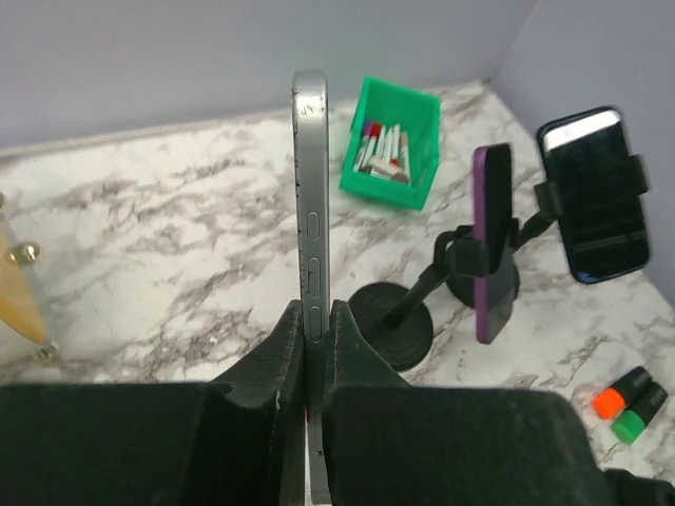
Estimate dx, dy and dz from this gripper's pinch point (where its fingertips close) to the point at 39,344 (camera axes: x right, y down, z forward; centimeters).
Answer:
(-22.8, 4.8, 17.0)

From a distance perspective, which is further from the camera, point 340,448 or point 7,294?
point 7,294

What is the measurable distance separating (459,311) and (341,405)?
1.739 ft

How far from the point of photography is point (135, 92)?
0.518 meters

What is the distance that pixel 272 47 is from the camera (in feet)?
1.810

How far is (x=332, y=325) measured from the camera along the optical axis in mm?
115

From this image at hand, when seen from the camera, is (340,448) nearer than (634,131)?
Yes

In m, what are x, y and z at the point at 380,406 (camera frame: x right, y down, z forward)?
(0.003, 0.012, 0.032)

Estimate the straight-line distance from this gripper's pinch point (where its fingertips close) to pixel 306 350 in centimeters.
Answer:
4.3

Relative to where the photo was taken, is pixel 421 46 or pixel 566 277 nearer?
pixel 566 277

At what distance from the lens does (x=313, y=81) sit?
0.092 metres

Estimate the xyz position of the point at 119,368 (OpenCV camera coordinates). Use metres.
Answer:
(-0.222, 0.110, 0.411)

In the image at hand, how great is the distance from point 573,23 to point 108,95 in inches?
28.11

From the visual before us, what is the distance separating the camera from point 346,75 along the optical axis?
0.651m

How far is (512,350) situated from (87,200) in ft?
1.830

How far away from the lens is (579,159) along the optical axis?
1.184 feet

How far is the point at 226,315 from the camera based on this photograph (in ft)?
1.519

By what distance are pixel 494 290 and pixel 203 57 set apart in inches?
17.83

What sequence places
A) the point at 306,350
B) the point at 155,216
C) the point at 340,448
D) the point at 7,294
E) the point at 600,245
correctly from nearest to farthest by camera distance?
the point at 340,448 → the point at 306,350 → the point at 7,294 → the point at 600,245 → the point at 155,216

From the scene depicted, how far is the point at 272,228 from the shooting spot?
534 mm

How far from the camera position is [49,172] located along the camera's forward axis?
50.0cm

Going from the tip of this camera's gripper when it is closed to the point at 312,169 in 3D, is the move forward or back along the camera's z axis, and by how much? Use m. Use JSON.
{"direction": "back", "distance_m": 0.056}

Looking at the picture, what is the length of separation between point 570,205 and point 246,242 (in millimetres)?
356

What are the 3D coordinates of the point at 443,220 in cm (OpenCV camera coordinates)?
(15.1, -5.5, 60.9)

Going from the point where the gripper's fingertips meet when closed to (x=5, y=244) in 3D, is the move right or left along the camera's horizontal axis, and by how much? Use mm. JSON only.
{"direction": "left", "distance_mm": 272}

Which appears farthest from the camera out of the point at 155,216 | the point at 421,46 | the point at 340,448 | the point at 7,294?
the point at 421,46

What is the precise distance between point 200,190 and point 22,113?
21.5cm
